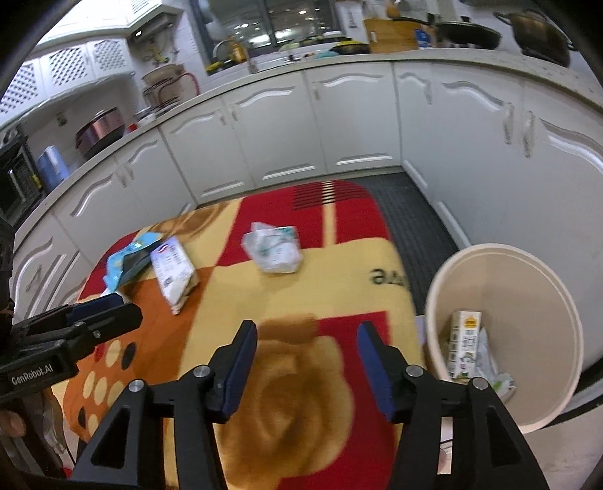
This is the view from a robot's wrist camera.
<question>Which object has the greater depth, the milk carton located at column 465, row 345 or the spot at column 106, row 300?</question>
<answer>The milk carton located at column 465, row 345.</answer>
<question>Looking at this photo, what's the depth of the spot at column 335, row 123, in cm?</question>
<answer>108.1 centimetres.</answer>
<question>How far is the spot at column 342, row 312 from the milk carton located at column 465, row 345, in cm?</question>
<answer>29.0 centimetres.</answer>
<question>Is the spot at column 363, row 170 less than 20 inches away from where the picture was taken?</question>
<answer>Nope.</answer>
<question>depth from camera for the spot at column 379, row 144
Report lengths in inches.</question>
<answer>45.4 inches.</answer>
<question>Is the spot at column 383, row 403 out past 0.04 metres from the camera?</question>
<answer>Yep.</answer>
